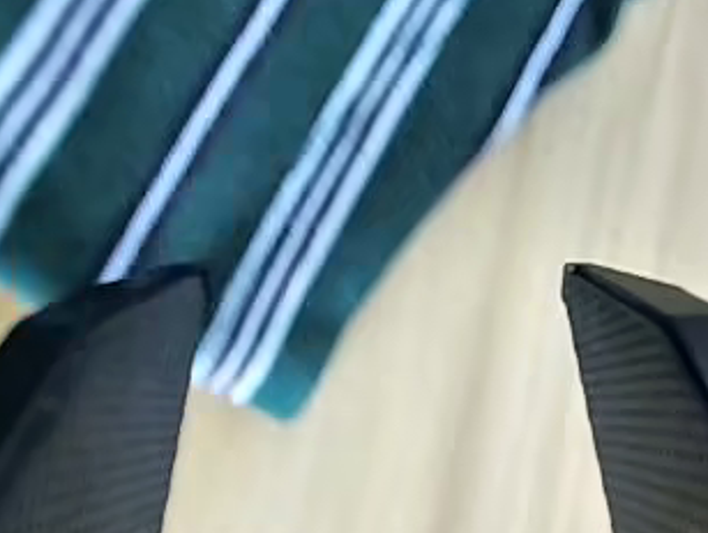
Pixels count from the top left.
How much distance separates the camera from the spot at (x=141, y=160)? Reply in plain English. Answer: I'd estimate 98 mm.
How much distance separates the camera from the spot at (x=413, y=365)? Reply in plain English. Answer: I'd estimate 135 mm.
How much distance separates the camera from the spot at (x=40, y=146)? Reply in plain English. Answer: I'd estimate 91 mm.
